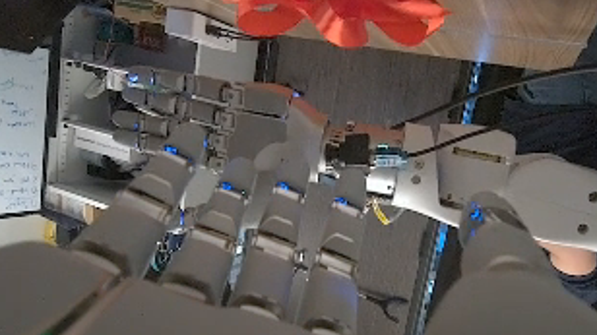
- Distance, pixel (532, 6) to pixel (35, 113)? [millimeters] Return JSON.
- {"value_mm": 2069}
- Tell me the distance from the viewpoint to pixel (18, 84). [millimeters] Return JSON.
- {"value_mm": 1916}
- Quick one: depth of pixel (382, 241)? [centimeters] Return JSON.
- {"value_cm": 182.7}
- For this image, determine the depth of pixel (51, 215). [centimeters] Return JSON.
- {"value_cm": 211.0}
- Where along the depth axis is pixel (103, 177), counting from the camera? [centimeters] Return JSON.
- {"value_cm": 225.0}
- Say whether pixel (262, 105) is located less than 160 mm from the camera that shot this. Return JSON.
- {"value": false}
